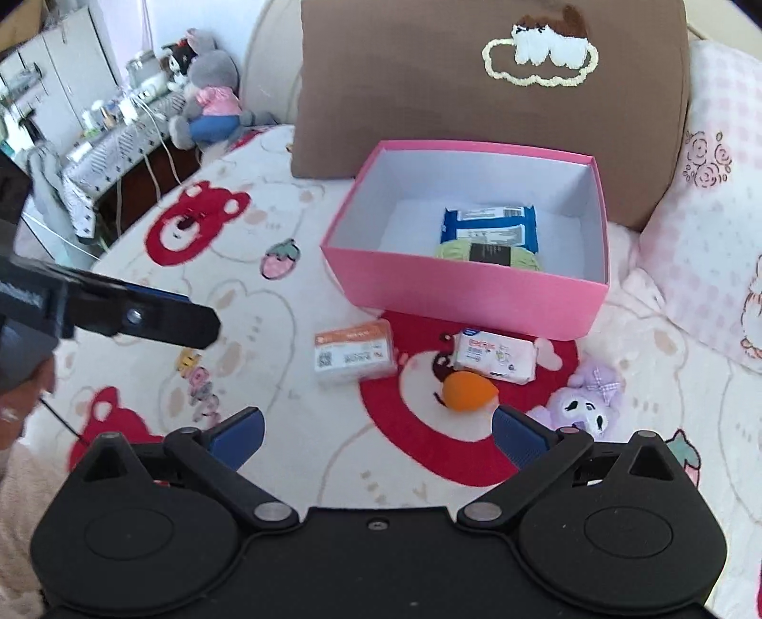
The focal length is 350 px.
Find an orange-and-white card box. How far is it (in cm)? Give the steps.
Pixel: (355, 355)
Edge pixels: (314, 358), (392, 345)
Size in pixels = sqrt((392 - 314)**2 + (358 - 345)**2) = 79 px
True size ~ 8.5 cm
Depth = focal length * true size / size in pixels = 350 * 8.5 / 79 = 37.7 cm
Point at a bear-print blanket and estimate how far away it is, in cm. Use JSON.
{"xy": [238, 295], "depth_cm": 48.0}
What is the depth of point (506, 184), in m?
0.423
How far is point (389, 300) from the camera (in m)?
0.402
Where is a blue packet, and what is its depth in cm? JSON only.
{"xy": [491, 224], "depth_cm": 42.1}
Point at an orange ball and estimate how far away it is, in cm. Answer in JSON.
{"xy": [467, 392], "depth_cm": 32.1}
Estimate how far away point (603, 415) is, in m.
0.269
